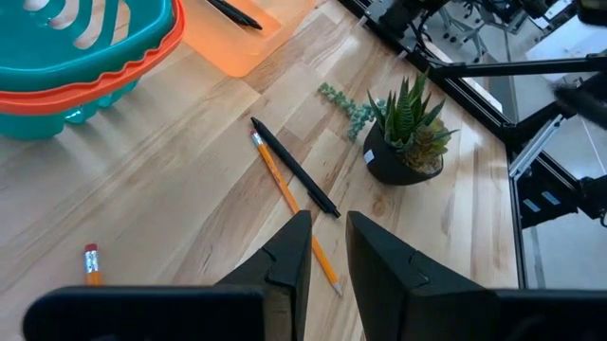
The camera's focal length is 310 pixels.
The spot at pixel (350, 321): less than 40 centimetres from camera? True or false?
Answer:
true
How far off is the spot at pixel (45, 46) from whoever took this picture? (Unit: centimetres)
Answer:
roughly 28.3 centimetres
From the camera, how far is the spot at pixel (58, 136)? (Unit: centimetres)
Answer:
roughly 24.5 centimetres
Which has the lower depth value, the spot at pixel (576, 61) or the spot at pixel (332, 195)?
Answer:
the spot at pixel (332, 195)
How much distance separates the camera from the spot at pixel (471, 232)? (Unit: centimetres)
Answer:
roughly 45.9 centimetres
